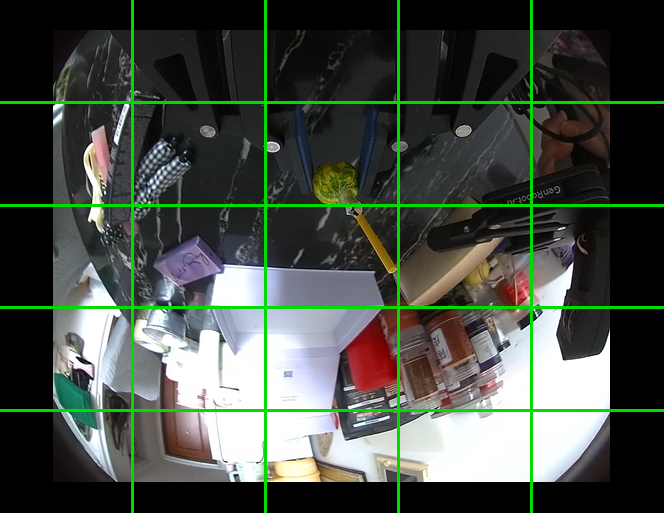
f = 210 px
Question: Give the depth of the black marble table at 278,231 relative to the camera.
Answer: Around 22.5 cm

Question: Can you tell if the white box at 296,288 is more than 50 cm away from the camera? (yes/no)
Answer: No

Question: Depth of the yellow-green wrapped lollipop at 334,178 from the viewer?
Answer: Around 10.5 cm

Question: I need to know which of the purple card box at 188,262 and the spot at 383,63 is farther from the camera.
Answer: The purple card box at 188,262

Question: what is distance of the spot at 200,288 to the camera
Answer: Around 27.1 cm

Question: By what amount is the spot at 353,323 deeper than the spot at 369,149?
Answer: Around 27.7 cm

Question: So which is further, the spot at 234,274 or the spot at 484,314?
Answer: The spot at 484,314

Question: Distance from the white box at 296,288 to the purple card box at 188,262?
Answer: Around 13.8 cm

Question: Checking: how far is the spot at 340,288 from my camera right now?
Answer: Around 27.5 cm

